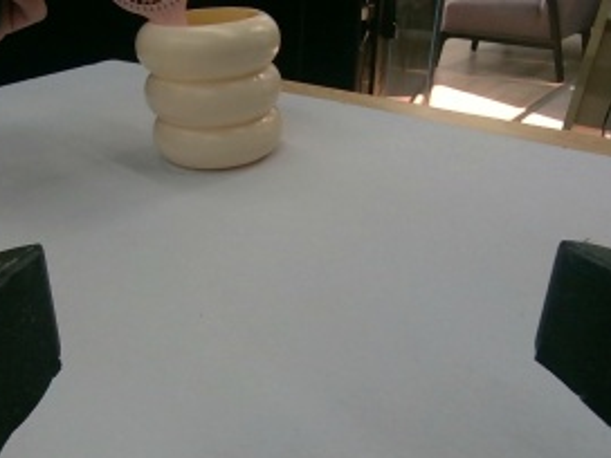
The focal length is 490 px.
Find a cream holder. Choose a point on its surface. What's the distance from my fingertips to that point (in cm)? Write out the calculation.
Where the fingertips would meet: pixel (300, 297), depth ≈ 11.2 cm
Cream holder: pixel (212, 90), depth ≈ 33.3 cm
Ahead = object depth − fingertip depth = 33.3 − 11.2 = 22.1 cm
Right of the fingertips ≈ -4.3 cm
Down from the fingertips ≈ -12.8 cm
Total distance = √(ahead² + right² + down²) = √(22.1² + (-4.3)² + (-12.8)²) = 25.9 cm
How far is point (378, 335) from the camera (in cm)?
21.5
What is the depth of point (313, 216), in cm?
30.5
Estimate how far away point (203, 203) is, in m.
0.328
